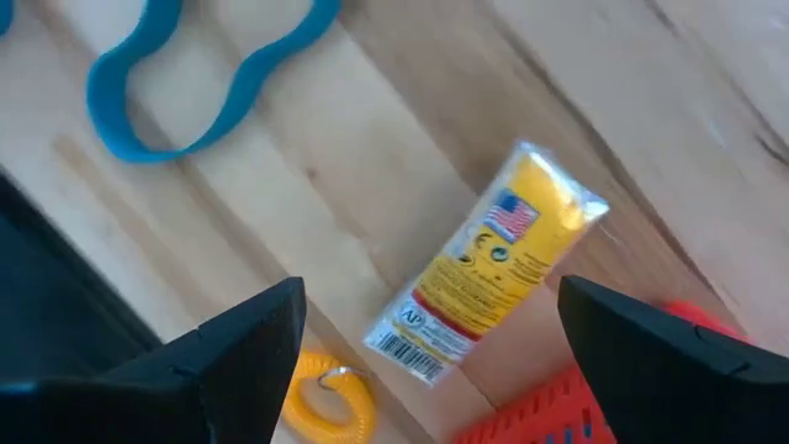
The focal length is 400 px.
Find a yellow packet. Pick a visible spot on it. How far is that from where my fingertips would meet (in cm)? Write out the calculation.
Where the fingertips would meet: pixel (440, 290), depth ≈ 10.9 cm
Yellow packet: pixel (485, 268), depth ≈ 12.9 cm
Forward = object depth - fingertip depth = 12.9 - 10.9 = 2.0 cm
Right of the fingertips ≈ 1.6 cm
Down from the fingertips ≈ -0.4 cm
Straight-line distance = sqrt(forward^2 + right^2 + down^2) = sqrt(2.0^2 + 1.6^2 + (-0.4)^2) = 2.6 cm
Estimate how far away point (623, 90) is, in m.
0.121
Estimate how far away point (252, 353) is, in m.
0.074
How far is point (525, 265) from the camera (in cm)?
12.6
